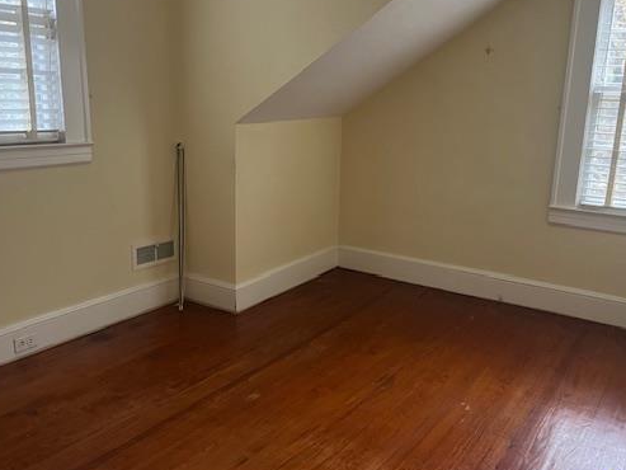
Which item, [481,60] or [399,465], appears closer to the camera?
[399,465]

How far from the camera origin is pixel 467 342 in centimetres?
306

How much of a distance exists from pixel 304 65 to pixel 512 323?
1.86 meters

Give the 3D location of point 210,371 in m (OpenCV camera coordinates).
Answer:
(-0.48, 0.63, 2.70)

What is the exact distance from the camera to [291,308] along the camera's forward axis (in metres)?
3.49

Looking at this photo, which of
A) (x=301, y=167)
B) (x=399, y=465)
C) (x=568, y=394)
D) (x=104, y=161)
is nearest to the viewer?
(x=399, y=465)

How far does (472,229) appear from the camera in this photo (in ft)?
12.1

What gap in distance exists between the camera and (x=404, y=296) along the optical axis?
3.72 meters

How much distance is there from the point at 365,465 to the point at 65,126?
2.06m

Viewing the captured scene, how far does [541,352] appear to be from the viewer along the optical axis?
2947 millimetres

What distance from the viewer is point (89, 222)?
9.85ft

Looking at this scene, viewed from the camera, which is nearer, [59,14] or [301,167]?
[59,14]

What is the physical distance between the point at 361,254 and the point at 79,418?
2320mm

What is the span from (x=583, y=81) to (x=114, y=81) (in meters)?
2.52

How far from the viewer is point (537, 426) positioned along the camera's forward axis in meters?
2.32

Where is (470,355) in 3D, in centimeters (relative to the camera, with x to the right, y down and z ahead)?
(80, 61, 291)

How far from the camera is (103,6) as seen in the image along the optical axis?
2.87 meters

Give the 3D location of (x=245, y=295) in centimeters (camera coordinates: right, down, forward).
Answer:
(-40, 36, 344)

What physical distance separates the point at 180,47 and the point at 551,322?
2644 millimetres

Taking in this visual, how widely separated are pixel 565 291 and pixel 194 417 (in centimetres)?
228

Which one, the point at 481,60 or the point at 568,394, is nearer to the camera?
the point at 568,394

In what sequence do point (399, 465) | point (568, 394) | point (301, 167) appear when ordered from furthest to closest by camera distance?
point (301, 167)
point (568, 394)
point (399, 465)

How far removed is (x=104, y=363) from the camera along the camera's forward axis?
109 inches
